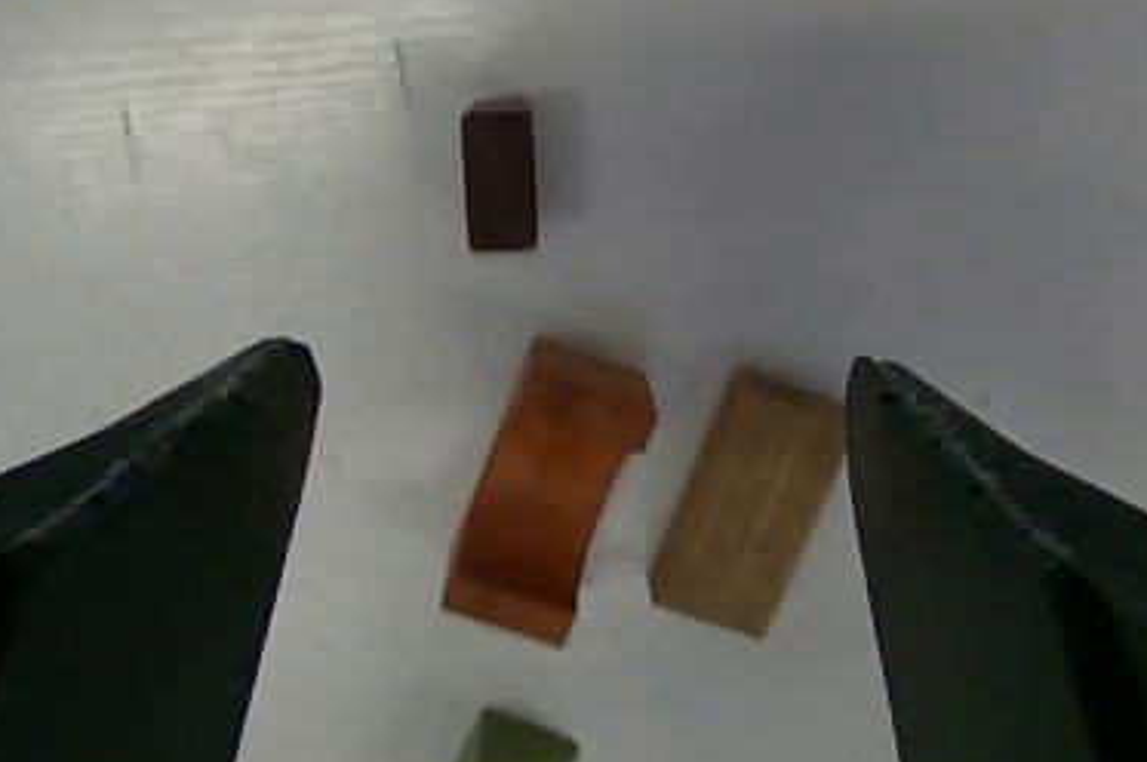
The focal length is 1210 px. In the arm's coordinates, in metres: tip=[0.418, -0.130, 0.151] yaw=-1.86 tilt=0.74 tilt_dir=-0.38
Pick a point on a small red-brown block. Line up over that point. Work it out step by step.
Small red-brown block: pixel (582, 410)
Where the gripper would land: (551, 232)
Gap right in the image ≈ 0.006 m
Gap up in the image ≈ -0.036 m
Image right, in the arm's axes = (cos(yaw), sin(yaw)) = (cos(-1.86), sin(-1.86)) = (-0.285, -0.958)
Image up, in the arm's axes = (-sin(yaw), cos(yaw)) = (0.958, -0.285)
Move = gap right × image right + gap up × image up = 0.006 × (-0.285, -0.958) + (-0.036) × (0.958, -0.285) = (-0.036, 0.005) m
New position = tip + move = (0.418, -0.130) + (-0.036, 0.005) = (0.382, -0.125) m
Distance to move = √((-0.036)² + 0.005²) = 0.036 m
Lined up to begin with (within 0.02 m)? 0.036 ≥ 0.02, so no
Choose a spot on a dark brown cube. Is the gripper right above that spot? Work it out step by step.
Dark brown cube: pixel (502, 164)
Where the gripper would land: (551, 232)
Gap right in the image ≈ -0.010 m
Gap up in the image ≈ 0.018 m
Image right, in the arm's axes = (cos(yaw), sin(yaw)) = (cos(-1.86), sin(-1.86)) = (-0.285, -0.958)
Image up, in the arm's axes = (-sin(yaw), cos(yaw)) = (0.958, -0.285)
Move = gap right × image right + gap up × image up = -0.010 × (-0.285, -0.958) + 0.018 × (0.958, -0.285) = (0.020, 0.004) m
New position = tip + move = (0.418, -0.130) + (0.020, 0.004) = (0.438, -0.126) m
Distance to move = √(0.020² + 0.004²) = 0.02040 m
Lined up (within 0.02 m)? 0.02040 ≥ 0.02, so no
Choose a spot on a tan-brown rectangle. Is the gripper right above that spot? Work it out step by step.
Tan-brown rectangle: pixel (761, 480)
Where the gripper would land: (551, 232)
Gap right in the image ≈ 0.048 m
Gap up in the image ≈ -0.058 m
Image right, in the arm's axes = (cos(yaw), sin(yaw)) = (cos(-1.86), sin(-1.86)) = (-0.285, -0.958)
Image up, in the arm's axes = (-sin(yaw), cos(yaw)) = (0.958, -0.285)
Move = gap right × image right + gap up × image up = 0.048 × (-0.285, -0.958) + (-0.058) × (0.958, -0.285) = (-0.069, -0.029) m
New position = tip + move = (0.418, -0.130) + (-0.069, -0.029) = (0.349, -0.159) m
Distance to move = √((-0.069)² + (-0.029)²) = 0.075 m
Lined up (within 0.02 m)? 0.075 ≥ 0.02, so no
